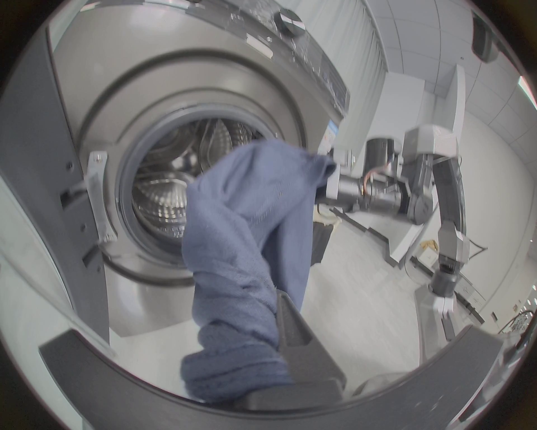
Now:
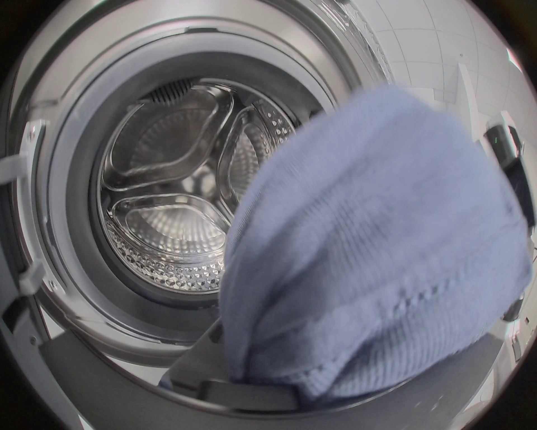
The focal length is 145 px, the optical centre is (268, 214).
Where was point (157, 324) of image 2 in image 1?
[165, 253]
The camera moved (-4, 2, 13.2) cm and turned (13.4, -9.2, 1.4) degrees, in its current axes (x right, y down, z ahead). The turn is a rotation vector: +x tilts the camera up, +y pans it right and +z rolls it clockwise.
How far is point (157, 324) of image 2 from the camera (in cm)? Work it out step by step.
Same point in image 1: (165, 253)
Lens distortion: too large to triangulate
Depth: about 10.0 cm
